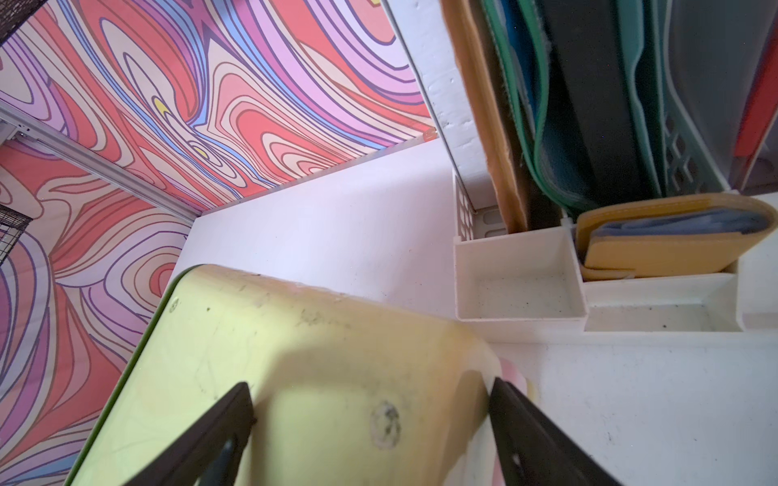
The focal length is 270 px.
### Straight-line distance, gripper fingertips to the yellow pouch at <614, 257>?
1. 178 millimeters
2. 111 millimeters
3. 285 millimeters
1

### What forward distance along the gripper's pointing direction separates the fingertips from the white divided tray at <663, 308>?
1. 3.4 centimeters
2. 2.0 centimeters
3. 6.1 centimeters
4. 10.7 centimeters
4

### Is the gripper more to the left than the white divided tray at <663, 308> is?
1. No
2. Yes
2

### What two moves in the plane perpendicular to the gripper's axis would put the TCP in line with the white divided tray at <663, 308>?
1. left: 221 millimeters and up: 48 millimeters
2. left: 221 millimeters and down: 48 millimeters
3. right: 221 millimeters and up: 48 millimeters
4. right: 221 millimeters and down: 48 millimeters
4

